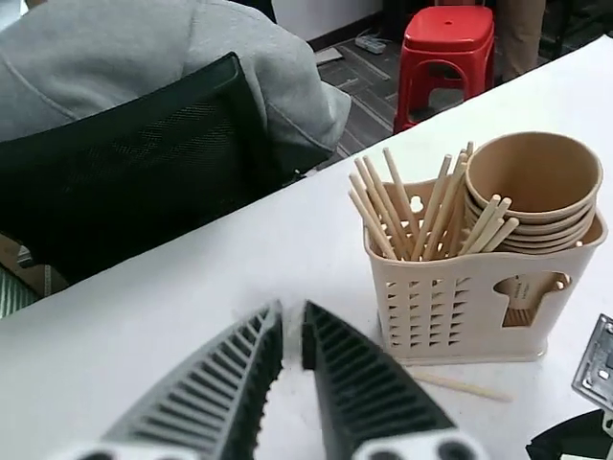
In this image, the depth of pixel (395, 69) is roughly 79.5 inches.
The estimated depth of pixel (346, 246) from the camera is 19.7 inches.
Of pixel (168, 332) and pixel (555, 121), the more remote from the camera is pixel (555, 121).
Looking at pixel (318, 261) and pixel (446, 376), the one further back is pixel (318, 261).
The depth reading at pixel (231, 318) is 18.4 inches.
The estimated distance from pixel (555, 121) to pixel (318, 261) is 13.9 inches.
